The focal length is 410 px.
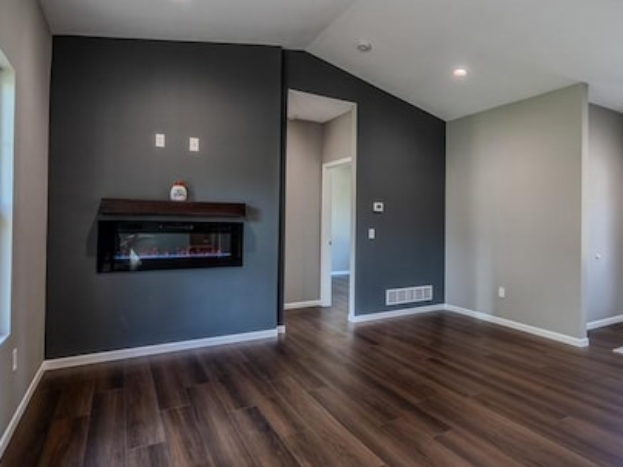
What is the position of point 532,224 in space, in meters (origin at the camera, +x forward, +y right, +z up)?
(4.56, 2.58, 0.11)

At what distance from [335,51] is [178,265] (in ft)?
9.31

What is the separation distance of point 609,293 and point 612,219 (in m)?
0.94

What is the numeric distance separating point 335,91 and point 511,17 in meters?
2.13

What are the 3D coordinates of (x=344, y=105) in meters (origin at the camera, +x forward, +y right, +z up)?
(5.11, 0.44, 1.64)

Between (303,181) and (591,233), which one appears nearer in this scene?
(591,233)

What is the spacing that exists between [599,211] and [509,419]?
3.46 metres

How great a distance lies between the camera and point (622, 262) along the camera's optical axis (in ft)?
16.5

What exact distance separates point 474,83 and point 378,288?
275cm

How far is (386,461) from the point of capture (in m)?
2.21

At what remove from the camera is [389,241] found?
17.5 ft

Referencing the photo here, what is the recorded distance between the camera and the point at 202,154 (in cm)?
413

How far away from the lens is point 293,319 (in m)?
5.25

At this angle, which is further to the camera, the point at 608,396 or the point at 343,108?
the point at 343,108

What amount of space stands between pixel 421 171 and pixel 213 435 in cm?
422

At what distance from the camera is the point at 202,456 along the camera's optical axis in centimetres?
231

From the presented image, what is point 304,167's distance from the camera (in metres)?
5.97

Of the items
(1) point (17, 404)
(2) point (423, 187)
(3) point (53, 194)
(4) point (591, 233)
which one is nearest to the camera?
(1) point (17, 404)

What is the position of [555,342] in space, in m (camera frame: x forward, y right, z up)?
(4.22, 2.62, -1.16)

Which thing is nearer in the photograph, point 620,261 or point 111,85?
point 111,85

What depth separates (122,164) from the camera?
3.87 metres

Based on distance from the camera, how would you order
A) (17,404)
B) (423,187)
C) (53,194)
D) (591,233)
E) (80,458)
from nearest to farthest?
(80,458)
(17,404)
(53,194)
(591,233)
(423,187)

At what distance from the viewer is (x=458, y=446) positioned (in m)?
2.34
